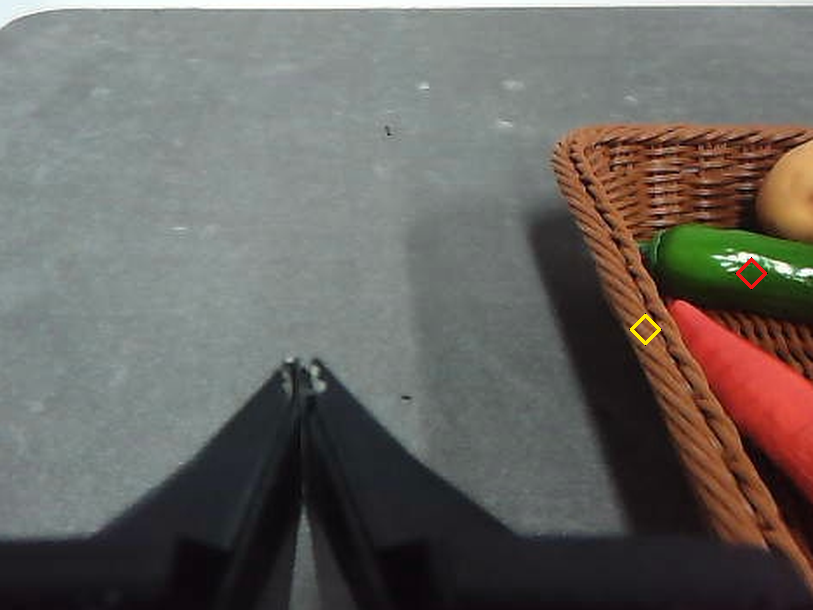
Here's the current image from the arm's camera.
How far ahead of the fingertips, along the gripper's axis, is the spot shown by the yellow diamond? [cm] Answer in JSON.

{"value_cm": 11.1}

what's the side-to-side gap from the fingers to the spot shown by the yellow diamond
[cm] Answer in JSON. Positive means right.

{"right_cm": 10.4}

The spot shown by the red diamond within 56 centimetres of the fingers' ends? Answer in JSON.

{"value": true}

